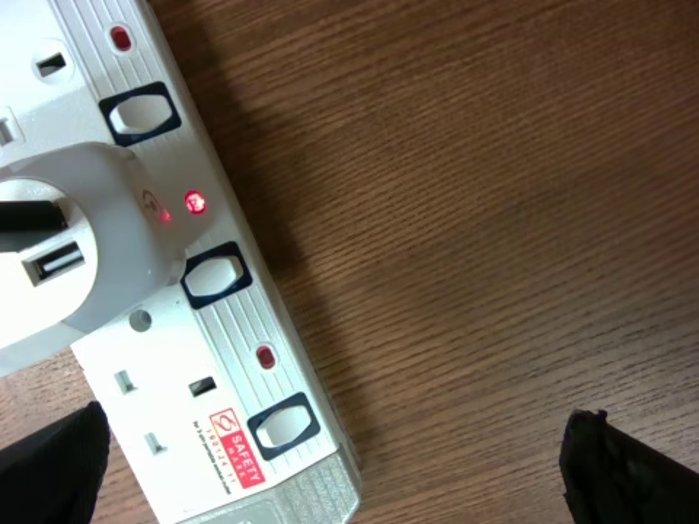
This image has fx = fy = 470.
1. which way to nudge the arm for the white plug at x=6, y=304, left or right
left
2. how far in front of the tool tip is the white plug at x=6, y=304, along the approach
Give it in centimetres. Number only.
3
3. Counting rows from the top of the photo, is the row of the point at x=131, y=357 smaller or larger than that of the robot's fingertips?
smaller
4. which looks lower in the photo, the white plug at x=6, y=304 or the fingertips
the fingertips
